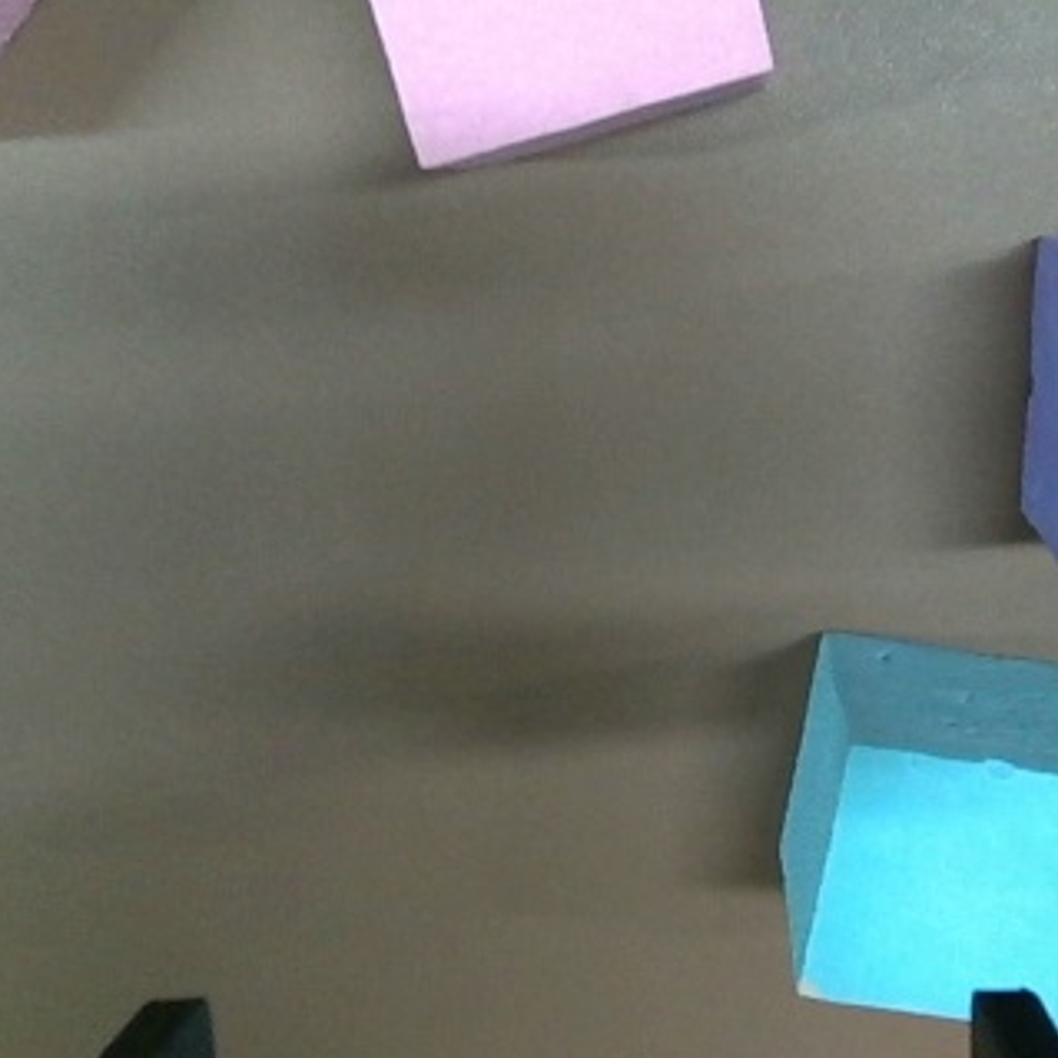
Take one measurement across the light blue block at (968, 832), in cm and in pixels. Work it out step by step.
Physical size: about 7.8 cm
Opposite edges: (943, 1017), (993, 659)
Apparent size = sqrt((993 - 943)^2 + (1017 - 659)^2) = 361 px
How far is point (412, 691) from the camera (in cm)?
30.5
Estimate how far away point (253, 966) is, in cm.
33.0
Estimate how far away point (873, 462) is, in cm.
28.4
